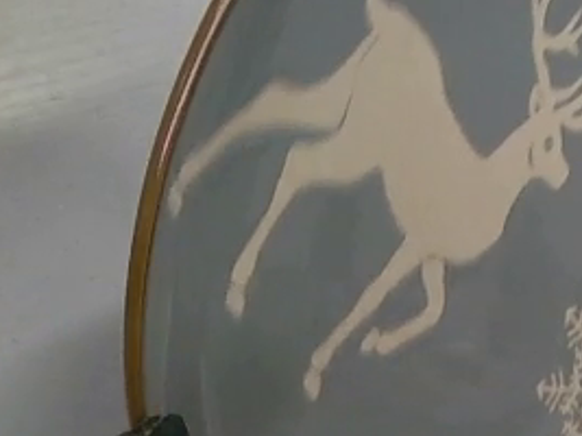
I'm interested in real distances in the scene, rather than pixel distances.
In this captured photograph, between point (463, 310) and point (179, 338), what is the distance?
8.6cm

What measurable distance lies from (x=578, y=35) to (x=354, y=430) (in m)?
0.111

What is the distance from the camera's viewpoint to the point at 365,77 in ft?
0.571

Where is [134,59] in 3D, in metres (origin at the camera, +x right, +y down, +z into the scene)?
(-0.052, -0.052, 0.311)

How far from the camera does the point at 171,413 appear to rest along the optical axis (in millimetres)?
153

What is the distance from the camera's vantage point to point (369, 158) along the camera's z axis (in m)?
0.181

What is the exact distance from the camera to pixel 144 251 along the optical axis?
143 mm

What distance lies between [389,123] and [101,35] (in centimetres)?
15.2

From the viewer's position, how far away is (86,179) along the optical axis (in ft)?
0.964

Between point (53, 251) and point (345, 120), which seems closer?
point (345, 120)

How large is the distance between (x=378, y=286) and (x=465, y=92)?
1.89 inches

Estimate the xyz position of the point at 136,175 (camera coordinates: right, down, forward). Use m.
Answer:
(-0.051, -0.013, 0.305)

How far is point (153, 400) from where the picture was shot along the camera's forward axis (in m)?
0.149

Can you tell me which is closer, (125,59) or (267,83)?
(267,83)

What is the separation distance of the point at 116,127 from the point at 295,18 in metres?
0.158

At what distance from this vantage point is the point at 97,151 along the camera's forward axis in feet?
0.978

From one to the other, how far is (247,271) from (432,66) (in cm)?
6.2

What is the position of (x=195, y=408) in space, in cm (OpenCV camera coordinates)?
(-1.7, 3.5, 15.8)

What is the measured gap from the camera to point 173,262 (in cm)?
14.8

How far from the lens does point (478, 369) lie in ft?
0.719
